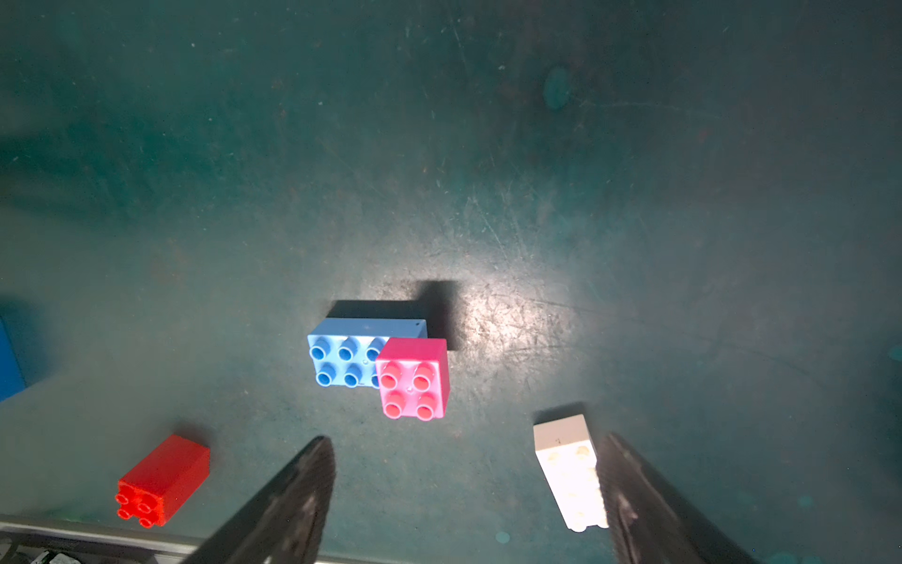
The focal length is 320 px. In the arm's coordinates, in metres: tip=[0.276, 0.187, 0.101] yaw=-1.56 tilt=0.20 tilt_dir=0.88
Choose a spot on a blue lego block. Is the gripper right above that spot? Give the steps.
Blue lego block: at (346, 343)
Spot straight below the gripper: (480, 316)
Offset right in the picture ~ -0.072 m
Offset up in the picture ~ -0.011 m
Picture right, in the arm's axes = (cos(yaw), sin(yaw)) = (cos(-1.56), sin(-1.56)) = (0.011, -1.000)
Picture up, in the arm's axes = (-sin(yaw), cos(yaw)) = (1.000, 0.011)
Move = offset right * picture right + offset up * picture up = -0.072 * (0.011, -1.000) + (-0.011) * (1.000, 0.011) = (-0.012, 0.072) m
New position = tip + move = (0.276, 0.187) + (-0.012, 0.072) = (0.264, 0.259) m
Length of the move = sqrt((-0.012)**2 + 0.072**2) = 0.073 m
Lined up (within 0.02 m)? 0.073 >= 0.02, so no
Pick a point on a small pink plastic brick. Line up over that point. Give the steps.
Small pink plastic brick: at (411, 363)
Spot straight below the gripper: (480, 316)
Offset right in the picture ~ -0.029 m
Offset up in the picture ~ -0.008 m
Picture right, in the arm's axes = (cos(yaw), sin(yaw)) = (cos(-1.56), sin(-1.56)) = (0.011, -1.000)
Picture up, in the arm's axes = (-sin(yaw), cos(yaw)) = (1.000, 0.011)
Move = offset right * picture right + offset up * picture up = -0.029 * (0.011, -1.000) + (-0.008) * (1.000, 0.011) = (-0.008, 0.029) m
New position = tip + move = (0.276, 0.187) + (-0.008, 0.029) = (0.268, 0.216) m
Length of the move = sqrt((-0.008)**2 + 0.029**2) = 0.030 m
Lined up to begin with (within 0.02 m)? 0.030 >= 0.02, so no
